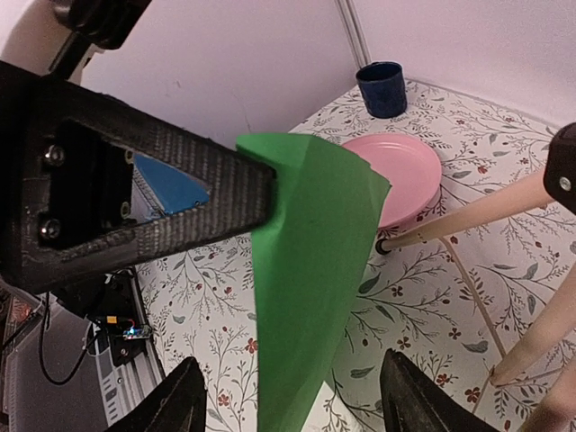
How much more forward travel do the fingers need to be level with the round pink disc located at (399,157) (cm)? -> That'd be 38.6 cm.
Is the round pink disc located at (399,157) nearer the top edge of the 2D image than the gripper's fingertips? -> Yes.
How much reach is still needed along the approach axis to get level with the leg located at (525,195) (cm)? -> 2.2 cm ahead.
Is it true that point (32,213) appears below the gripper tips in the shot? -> No.
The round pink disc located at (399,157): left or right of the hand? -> It's right for the round pink disc located at (399,157).
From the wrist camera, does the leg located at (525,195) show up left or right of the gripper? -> Right, judging by the image.
